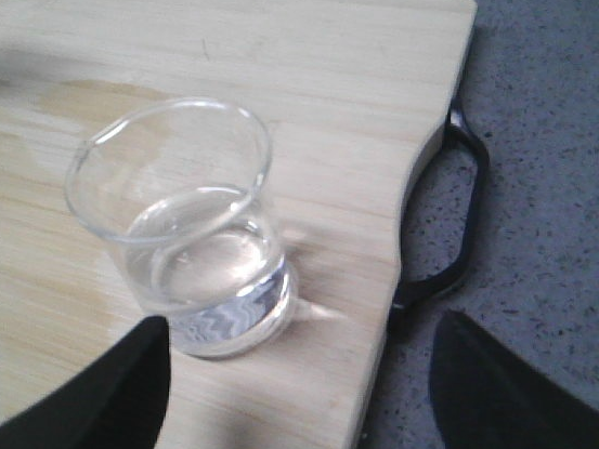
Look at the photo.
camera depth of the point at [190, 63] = 25.8 cm.
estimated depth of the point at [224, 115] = 13.9 cm.
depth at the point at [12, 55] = 27.8 cm.
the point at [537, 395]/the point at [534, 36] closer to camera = The point at [537, 395].
